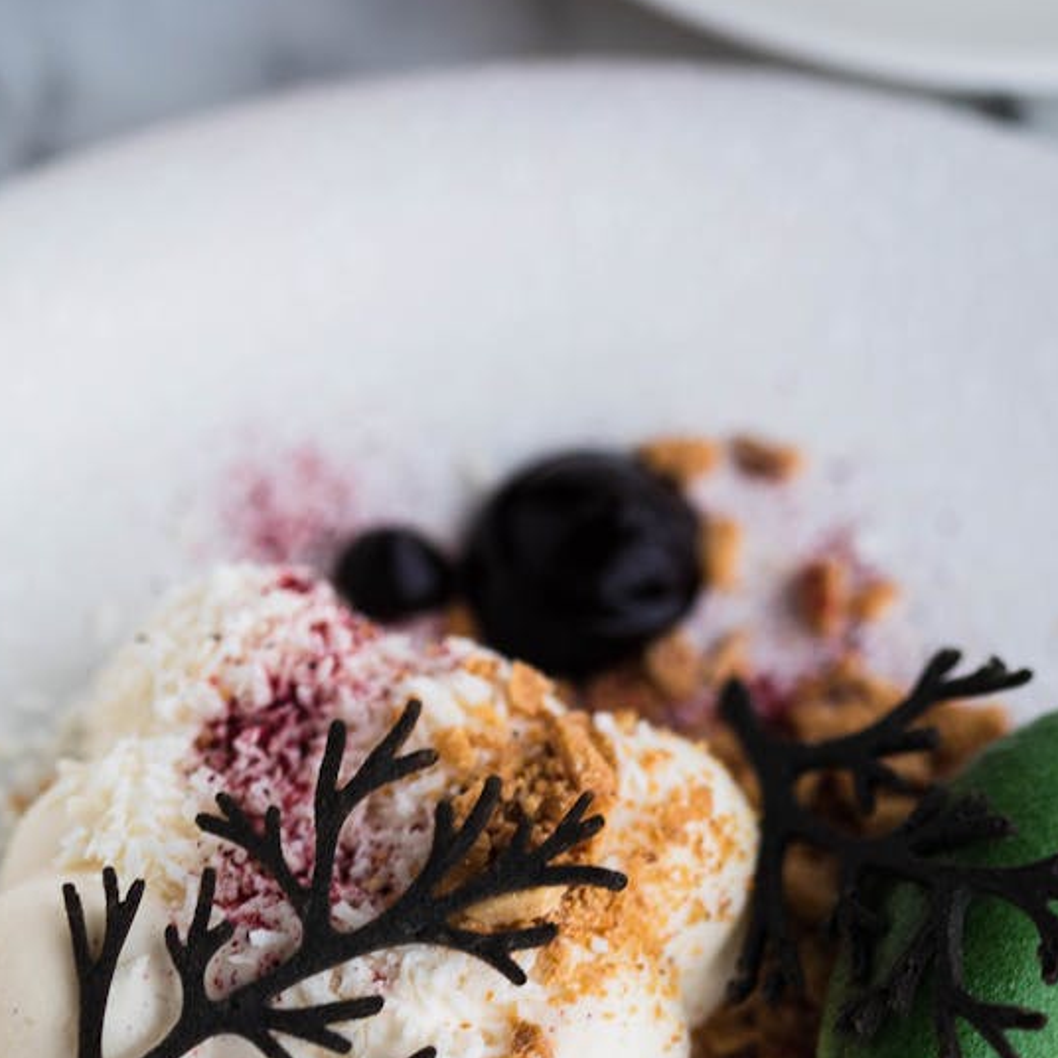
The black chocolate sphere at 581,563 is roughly 3.0 centimetres across.
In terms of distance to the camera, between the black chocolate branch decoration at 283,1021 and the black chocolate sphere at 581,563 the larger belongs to the black chocolate sphere.
